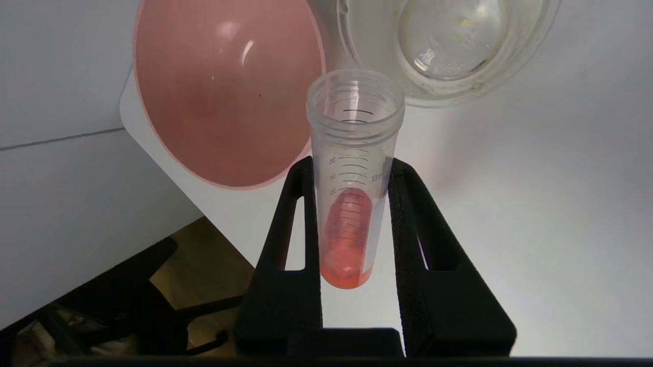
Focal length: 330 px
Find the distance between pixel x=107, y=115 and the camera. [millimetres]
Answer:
358 mm
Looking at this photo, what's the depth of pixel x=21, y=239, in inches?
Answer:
15.3 in
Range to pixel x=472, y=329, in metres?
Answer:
0.065 m
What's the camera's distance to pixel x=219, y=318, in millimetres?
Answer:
1690 mm
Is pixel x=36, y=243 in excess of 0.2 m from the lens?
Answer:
Yes
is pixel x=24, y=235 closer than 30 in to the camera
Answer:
Yes
